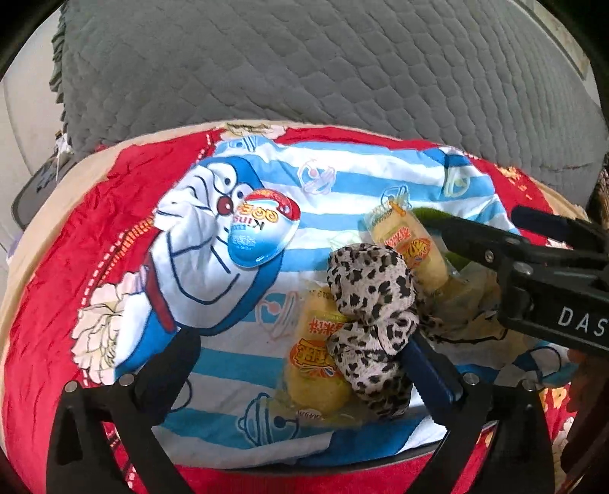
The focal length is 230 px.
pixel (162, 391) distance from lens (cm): 6
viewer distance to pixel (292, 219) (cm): 18
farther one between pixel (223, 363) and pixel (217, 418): pixel (223, 363)
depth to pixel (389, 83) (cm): 33
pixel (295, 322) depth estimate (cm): 16
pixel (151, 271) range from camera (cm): 12
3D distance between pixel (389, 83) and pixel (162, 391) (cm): 51
